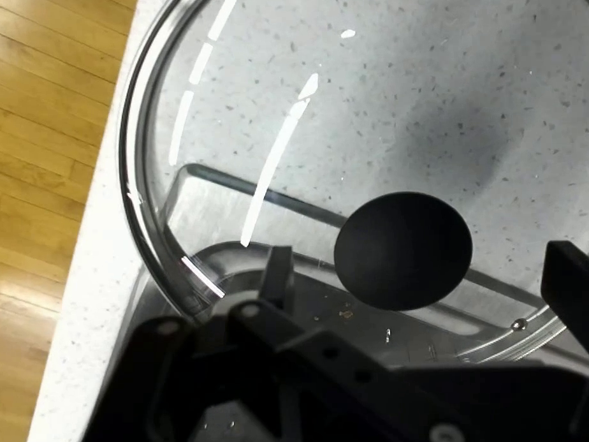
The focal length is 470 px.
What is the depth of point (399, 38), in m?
0.22
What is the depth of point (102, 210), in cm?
26.6
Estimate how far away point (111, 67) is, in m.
1.07
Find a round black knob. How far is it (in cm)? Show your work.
Position in the image: (401, 253)
Opposite edges: (334, 251), (472, 251)
Apparent size = 472 − 334 = 138 px
Physical size ≈ 5.7 cm
Distance = focal length × physical size ÷ apparent size = 470 × 5.7 ÷ 138 = 19.4 cm
